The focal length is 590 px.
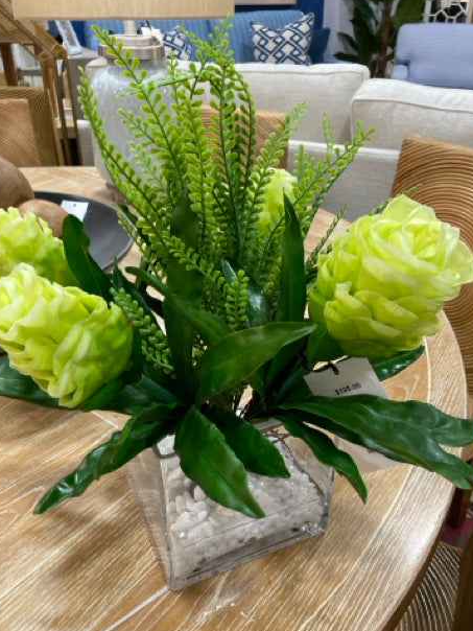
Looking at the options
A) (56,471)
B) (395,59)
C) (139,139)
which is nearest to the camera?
(56,471)

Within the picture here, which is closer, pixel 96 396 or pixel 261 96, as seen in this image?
pixel 96 396

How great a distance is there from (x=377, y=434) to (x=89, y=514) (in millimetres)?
296

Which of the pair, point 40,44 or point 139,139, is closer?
point 139,139

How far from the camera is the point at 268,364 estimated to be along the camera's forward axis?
0.42 meters

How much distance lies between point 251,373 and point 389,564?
26 centimetres

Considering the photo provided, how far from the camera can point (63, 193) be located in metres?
1.15

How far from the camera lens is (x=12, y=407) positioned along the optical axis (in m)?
0.67

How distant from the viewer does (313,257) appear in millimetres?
438

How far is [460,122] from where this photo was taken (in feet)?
4.51

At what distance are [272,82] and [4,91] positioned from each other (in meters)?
0.83

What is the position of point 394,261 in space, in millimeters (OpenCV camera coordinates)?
(80, -27, 299)

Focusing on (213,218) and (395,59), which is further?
(395,59)

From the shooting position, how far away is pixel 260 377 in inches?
16.3

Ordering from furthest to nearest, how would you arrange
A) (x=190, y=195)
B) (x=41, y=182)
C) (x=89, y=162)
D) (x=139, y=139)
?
(x=89, y=162)
(x=41, y=182)
(x=139, y=139)
(x=190, y=195)

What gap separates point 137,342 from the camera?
392mm

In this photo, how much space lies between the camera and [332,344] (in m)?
0.37

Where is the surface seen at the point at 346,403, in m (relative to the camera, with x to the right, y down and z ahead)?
(0.07, 0.06, 0.40)

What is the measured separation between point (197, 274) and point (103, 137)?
0.10 m

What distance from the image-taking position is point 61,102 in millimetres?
1668

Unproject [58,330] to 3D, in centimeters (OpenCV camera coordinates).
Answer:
(-10, 1, 32)

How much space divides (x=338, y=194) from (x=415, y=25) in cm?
323

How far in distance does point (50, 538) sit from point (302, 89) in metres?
1.59
